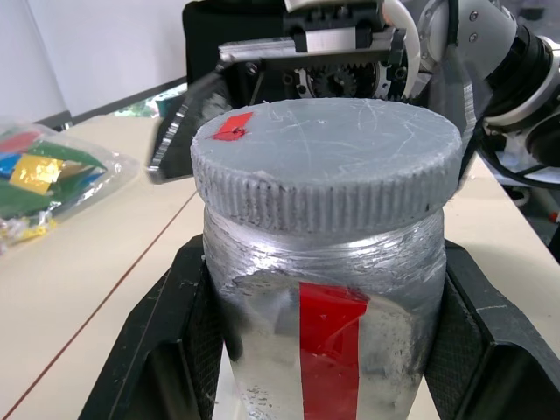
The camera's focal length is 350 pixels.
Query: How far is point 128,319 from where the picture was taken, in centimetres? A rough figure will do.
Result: It's 6 centimetres away.
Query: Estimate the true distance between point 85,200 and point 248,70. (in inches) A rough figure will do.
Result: I'd say 13 inches.
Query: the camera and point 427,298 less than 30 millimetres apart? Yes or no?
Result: no
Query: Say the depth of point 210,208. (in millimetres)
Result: It's about 62 millimetres away.
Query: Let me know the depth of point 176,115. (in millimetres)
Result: Close to 91 millimetres.
